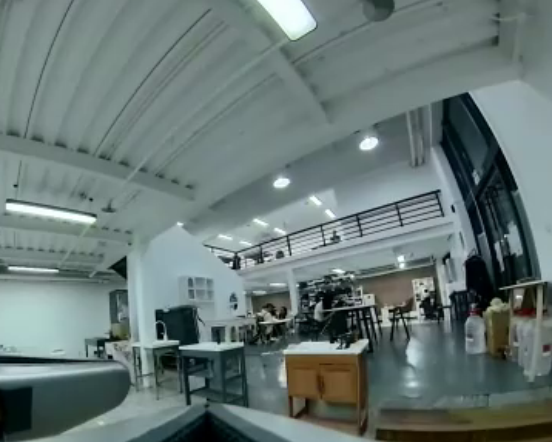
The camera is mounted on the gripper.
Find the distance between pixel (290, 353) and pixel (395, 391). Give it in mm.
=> 1089
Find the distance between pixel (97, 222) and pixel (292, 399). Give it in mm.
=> 3832
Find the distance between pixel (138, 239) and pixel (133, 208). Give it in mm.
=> 778
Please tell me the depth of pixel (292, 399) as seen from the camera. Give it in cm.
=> 153.9
